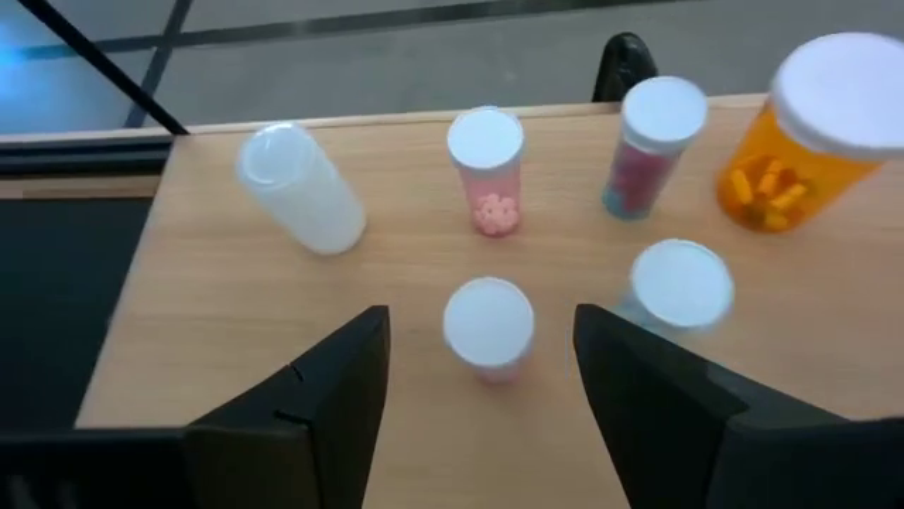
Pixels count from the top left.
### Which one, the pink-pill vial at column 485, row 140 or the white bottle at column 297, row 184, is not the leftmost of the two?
The pink-pill vial

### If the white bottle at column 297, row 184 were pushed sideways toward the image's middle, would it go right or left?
Right

